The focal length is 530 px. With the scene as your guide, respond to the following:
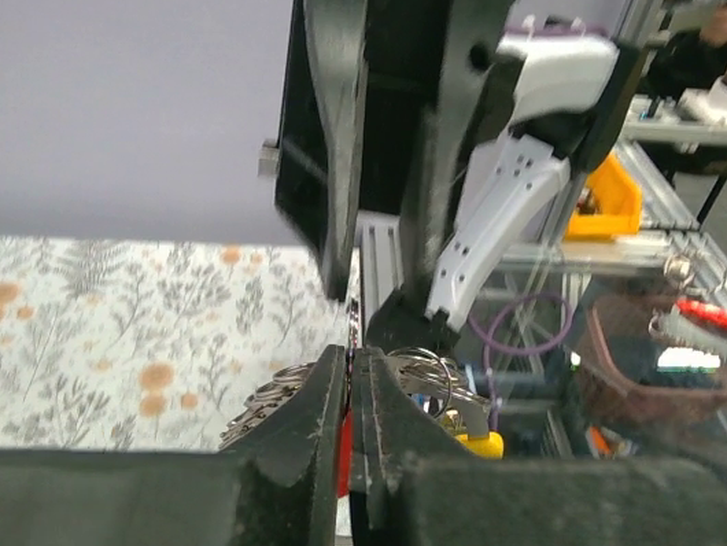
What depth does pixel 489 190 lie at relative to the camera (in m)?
0.53

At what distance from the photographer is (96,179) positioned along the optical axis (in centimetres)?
77.7

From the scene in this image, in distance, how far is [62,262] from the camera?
2.439 feet

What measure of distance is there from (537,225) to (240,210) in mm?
466

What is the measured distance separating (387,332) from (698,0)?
73.4 centimetres

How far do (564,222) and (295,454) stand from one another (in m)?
0.83

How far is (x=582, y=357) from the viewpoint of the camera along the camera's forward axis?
68.8 centimetres

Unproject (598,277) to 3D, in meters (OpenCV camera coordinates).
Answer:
(0.358, 0.008, 0.812)

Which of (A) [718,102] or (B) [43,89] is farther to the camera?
(A) [718,102]

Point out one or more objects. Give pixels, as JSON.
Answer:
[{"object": "thin red tag", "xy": [346, 438]}, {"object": "yellow tag", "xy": [490, 446]}]

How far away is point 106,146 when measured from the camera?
74.5cm

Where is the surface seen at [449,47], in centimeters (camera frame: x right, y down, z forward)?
(2.6, -6.8, 16.2)

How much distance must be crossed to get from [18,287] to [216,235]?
0.922 ft

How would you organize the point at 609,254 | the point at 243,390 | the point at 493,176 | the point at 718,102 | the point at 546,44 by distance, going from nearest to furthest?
the point at 546,44 < the point at 493,176 < the point at 243,390 < the point at 609,254 < the point at 718,102

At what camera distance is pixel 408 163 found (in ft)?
0.65

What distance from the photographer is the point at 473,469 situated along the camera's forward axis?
33 mm

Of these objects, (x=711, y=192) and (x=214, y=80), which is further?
(x=711, y=192)

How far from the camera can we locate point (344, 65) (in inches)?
6.12
